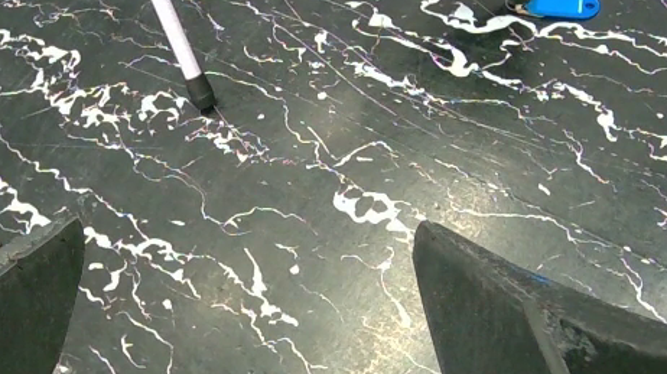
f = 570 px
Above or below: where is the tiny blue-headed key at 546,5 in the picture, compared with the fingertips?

The tiny blue-headed key at 546,5 appears above the fingertips in the picture.

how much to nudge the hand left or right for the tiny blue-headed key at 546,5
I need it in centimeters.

Estimate: 21 centimeters to the right.

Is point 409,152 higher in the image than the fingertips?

Yes.

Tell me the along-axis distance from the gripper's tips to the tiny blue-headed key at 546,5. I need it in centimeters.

It's 27 centimeters.

